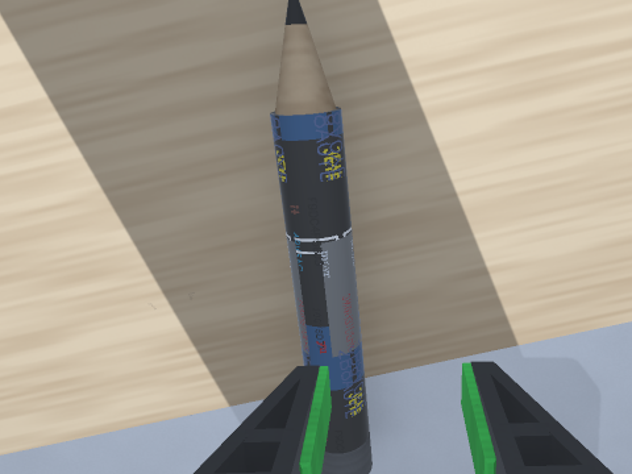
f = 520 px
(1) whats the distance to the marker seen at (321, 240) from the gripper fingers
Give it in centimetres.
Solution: approx 4 cm
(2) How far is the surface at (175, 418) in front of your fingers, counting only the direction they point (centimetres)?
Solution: Something like 5 cm.
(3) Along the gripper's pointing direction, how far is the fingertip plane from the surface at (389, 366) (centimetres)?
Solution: The surface at (389, 366) is 5 cm ahead.
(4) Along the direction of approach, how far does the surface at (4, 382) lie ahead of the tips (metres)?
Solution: Around 0.05 m to go.
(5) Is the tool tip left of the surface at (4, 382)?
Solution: No
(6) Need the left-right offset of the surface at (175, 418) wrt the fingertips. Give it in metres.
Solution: Just about 0.07 m to the left.
